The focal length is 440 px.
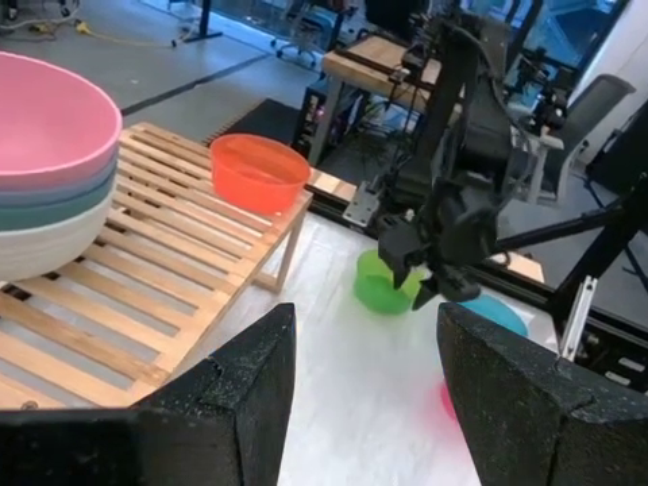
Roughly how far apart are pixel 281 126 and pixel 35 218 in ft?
10.60

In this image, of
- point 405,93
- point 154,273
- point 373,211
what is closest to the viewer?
point 154,273

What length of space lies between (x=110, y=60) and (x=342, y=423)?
3779mm

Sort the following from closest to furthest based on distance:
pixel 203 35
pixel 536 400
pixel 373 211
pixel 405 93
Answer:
pixel 536 400 < pixel 373 211 < pixel 405 93 < pixel 203 35

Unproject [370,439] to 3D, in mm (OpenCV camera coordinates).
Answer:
(55, 234, 515)

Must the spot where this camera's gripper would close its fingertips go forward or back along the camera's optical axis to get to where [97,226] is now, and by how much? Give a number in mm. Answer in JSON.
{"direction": "forward", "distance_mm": 221}

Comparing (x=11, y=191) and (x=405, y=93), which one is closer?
(x=11, y=191)

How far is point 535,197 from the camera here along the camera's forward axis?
8.062 feet

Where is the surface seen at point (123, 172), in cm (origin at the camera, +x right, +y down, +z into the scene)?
(-22.3, -7.9, 48.8)

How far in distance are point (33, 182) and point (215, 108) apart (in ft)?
10.62

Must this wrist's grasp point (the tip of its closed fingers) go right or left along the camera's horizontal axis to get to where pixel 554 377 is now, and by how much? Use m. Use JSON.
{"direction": "right", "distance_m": 0.024}

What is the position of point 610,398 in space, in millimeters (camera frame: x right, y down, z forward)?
(40, 22, 60)

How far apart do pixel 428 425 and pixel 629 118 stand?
14.460 ft

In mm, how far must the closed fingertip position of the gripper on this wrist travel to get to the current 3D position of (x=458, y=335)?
25

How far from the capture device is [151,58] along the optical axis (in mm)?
3747

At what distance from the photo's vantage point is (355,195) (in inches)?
37.70

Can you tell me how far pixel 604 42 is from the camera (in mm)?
3796

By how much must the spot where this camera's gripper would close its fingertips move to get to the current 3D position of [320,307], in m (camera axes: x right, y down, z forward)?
(-0.016, 0.079, 0.565)

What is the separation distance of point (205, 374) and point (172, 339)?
28.9 cm

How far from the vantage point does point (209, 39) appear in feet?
15.44

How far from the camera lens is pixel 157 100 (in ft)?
10.22

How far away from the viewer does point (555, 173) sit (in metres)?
2.45

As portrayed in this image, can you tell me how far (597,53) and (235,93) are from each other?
3.20 meters

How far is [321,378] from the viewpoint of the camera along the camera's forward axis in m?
0.57

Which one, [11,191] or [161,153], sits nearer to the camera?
[11,191]

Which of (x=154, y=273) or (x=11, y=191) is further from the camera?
(x=154, y=273)

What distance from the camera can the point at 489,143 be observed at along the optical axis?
20.18 inches
